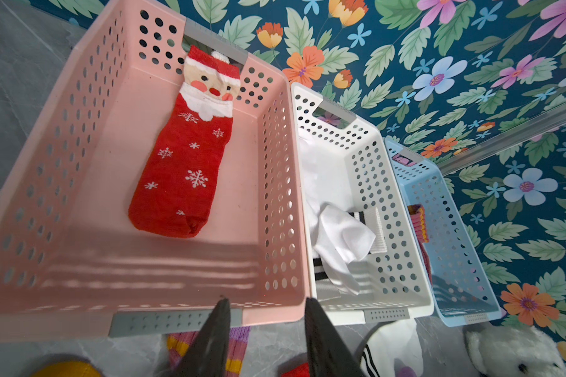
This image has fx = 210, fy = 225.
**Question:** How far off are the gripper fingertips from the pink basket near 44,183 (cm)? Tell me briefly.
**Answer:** Approximately 17.3 cm.

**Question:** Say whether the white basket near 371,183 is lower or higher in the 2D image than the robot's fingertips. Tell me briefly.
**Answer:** In the 2D image, the white basket near 371,183 appears higher than the robot's fingertips.

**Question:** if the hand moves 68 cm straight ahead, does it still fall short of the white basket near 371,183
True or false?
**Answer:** false

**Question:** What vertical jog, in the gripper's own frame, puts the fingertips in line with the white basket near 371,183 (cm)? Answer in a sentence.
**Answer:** Move the gripper 7.9 cm down.

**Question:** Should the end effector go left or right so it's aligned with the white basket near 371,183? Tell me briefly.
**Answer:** Right for the white basket near 371,183.

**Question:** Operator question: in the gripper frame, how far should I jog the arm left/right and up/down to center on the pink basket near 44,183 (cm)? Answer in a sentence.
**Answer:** Move the gripper 15.6 cm left and 2.7 cm up.

